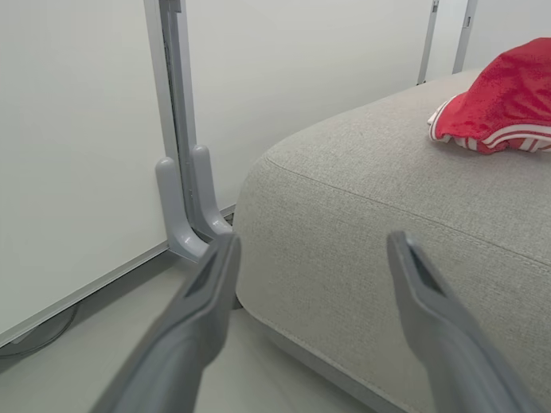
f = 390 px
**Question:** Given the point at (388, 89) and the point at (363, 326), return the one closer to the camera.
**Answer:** point at (363, 326)

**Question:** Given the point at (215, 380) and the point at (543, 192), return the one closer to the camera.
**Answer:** point at (543, 192)

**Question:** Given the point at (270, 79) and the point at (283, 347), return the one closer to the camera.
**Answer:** point at (283, 347)

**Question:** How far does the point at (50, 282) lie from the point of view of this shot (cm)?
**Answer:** 62.1

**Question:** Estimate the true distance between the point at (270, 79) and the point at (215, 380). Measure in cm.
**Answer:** 61.0

